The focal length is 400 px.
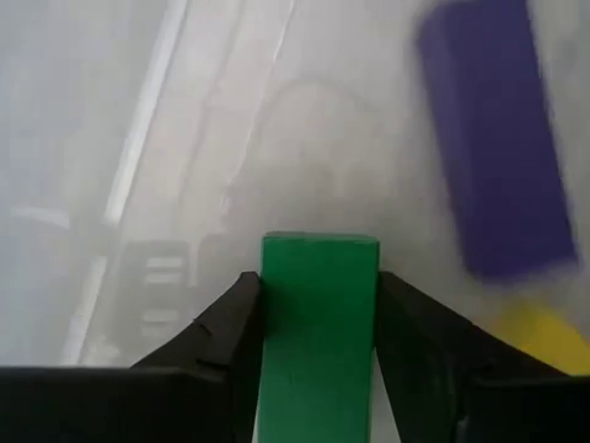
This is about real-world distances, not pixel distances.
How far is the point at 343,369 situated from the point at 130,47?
111 mm

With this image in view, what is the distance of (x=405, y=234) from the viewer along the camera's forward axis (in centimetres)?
12.7

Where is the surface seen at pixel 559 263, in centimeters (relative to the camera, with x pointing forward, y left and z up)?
(11.4, -7.3, -1.2)

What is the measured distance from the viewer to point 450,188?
0.405 ft

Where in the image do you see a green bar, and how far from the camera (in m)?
(317,326), 0.101 m

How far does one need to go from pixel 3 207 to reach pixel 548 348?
0.551 ft

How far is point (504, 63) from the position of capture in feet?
0.367

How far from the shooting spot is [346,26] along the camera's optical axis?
122 millimetres

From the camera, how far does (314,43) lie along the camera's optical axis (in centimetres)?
12.2

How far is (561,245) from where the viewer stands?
114 mm

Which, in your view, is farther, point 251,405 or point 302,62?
point 302,62

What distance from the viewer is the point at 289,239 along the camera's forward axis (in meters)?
0.100

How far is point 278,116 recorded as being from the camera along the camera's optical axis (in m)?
0.122

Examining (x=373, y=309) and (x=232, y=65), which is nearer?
(x=373, y=309)

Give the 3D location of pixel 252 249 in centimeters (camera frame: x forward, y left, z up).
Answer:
(12.4, 1.3, -0.9)

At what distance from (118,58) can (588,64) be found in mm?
144

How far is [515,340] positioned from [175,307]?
0.102 metres
